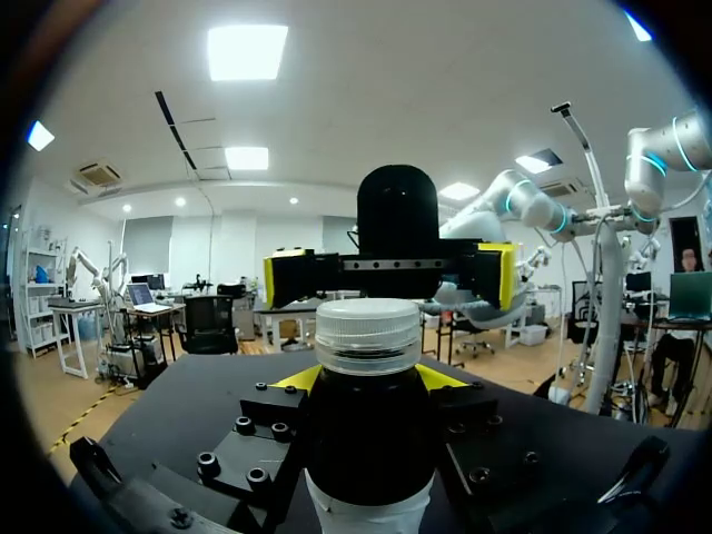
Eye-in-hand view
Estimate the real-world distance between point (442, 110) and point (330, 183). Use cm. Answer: Around 162.9 centimeters
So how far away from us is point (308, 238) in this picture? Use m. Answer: Around 3.502 meters
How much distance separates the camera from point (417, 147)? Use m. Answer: Around 2.028 meters
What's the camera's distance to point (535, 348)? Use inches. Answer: Around 107.8 inches
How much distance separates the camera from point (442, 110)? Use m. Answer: Around 1.456 meters
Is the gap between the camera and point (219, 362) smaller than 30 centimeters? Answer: No
